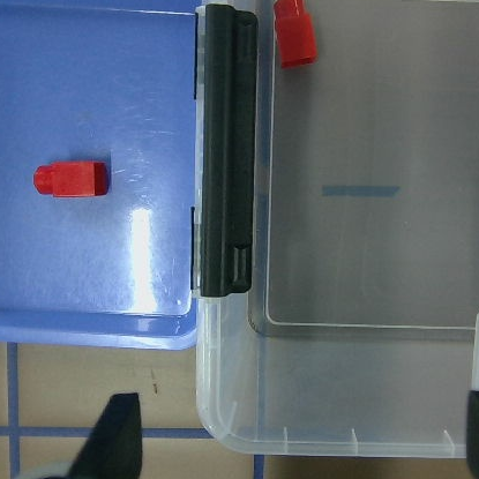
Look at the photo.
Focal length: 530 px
- Is the red block seen at (69, 179) small enough across to fit a 2 cm opening? Return JSON.
- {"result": false}
- Tell me how far into the scene the red block seen at (69, 179) sits, measured from the camera. (in centimeters) Return JSON.
- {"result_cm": 46.8}
- what length is the red block seen at (69, 179)
(in centimeters) Return JSON.
- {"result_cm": 6.3}
